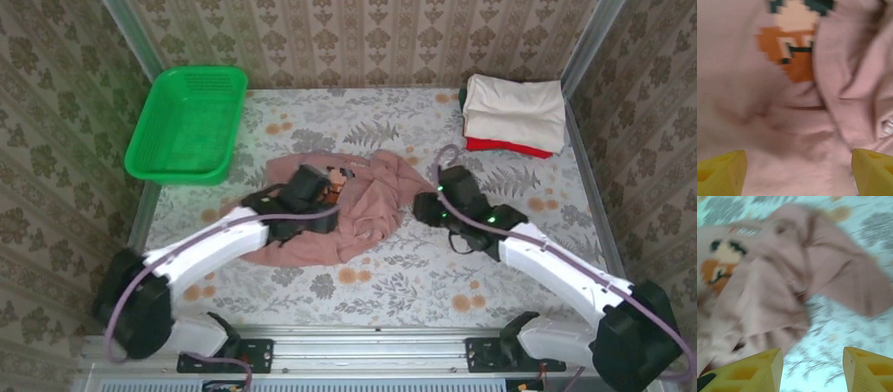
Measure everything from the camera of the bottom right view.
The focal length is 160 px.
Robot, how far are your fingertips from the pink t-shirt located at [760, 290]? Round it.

approximately 13 centimetres

